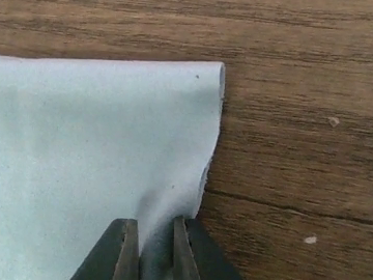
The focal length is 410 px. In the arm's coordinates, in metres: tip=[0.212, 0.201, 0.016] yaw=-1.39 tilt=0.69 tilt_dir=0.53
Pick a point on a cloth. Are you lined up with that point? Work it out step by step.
Cloth: at (6, 171)
Going straight down, the gripper lands at: (157, 242)
Gap right in the picture ≈ -0.043 m
Gap up in the picture ≈ 0.017 m
Picture right, in the arm's axes = (cos(yaw), sin(yaw)) = (cos(-1.39), sin(-1.39)) = (0.180, -0.984)
Picture up, in the arm's axes = (-sin(yaw), cos(yaw)) = (0.984, 0.180)
Move = gap right · picture right + gap up · picture up = -0.043 · (0.180, -0.984) + 0.017 · (0.984, 0.180) = (0.009, 0.045) m
New position = tip + move = (0.212, 0.201) + (0.009, 0.045) = (0.221, 0.246) m
Length of the move = √(0.009² + 0.045²) = 0.046 m
Lined up (within 0.02 m)? 0.046 ≥ 0.02, so no
